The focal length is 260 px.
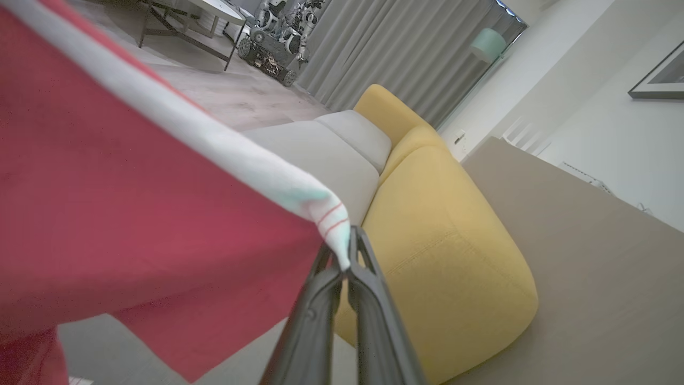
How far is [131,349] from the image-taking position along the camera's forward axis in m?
0.297

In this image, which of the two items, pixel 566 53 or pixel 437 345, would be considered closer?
pixel 437 345

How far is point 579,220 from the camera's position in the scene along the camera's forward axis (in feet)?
2.038

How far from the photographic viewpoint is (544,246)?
66.1cm

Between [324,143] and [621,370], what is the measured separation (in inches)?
47.40

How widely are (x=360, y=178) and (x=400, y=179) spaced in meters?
0.253

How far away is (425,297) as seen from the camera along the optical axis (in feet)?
1.677

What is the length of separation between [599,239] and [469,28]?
11.260ft

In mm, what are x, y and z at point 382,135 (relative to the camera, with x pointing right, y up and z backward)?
(386, 757, -2525)

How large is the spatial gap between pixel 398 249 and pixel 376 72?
3.432 metres

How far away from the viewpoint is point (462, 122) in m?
2.426

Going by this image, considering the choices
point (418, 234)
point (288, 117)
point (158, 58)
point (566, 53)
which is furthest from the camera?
point (288, 117)

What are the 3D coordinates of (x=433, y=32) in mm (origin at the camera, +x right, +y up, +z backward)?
(1090, 2155, -3083)

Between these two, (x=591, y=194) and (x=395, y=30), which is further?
(x=395, y=30)

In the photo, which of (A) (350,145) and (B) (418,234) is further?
(A) (350,145)

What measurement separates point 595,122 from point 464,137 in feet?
2.800

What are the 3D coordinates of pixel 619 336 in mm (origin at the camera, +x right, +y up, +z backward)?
(446, -197, -399)

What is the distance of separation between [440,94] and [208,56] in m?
2.637

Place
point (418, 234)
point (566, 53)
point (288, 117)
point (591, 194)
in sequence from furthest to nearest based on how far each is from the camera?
point (288, 117)
point (566, 53)
point (591, 194)
point (418, 234)

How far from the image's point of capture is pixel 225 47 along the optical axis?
281.6 cm

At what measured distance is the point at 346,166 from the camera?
1.259 metres

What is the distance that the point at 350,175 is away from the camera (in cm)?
121.6

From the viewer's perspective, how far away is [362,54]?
334.0cm
